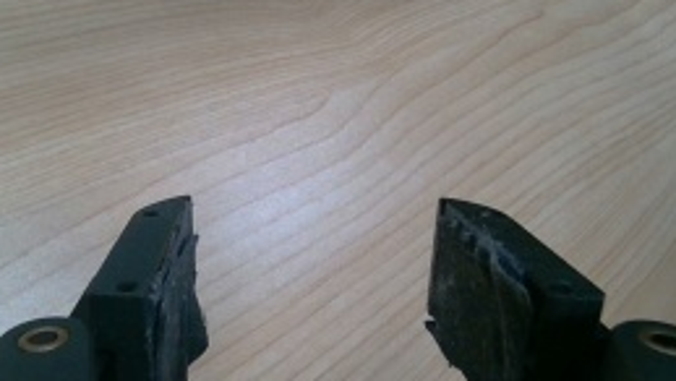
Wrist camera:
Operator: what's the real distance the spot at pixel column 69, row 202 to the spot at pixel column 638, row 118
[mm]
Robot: 268
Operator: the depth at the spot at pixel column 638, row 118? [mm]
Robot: 297
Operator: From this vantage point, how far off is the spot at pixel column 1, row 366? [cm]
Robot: 5.8
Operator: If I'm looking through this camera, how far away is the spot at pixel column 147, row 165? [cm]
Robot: 15.2
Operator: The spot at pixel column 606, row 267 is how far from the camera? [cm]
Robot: 22.9
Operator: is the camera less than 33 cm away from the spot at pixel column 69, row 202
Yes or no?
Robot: Yes.
